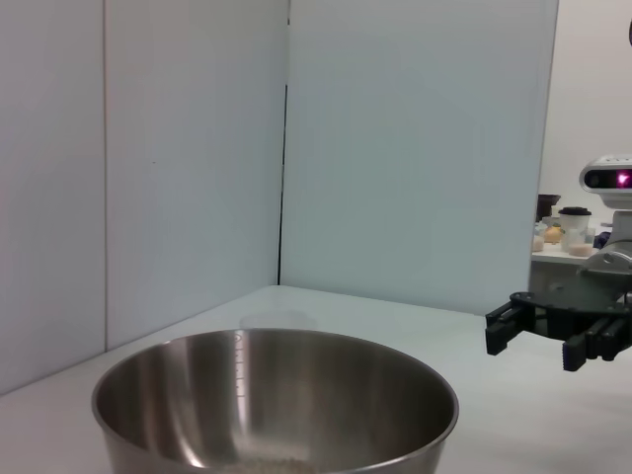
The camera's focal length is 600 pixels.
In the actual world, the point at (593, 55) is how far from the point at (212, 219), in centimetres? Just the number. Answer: 242.7
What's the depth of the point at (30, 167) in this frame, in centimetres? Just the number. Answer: 55.1
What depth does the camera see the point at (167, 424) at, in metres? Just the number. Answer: 0.425
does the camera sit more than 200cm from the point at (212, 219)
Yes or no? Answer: no
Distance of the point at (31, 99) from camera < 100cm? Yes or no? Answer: yes
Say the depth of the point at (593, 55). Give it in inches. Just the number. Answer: 105.3
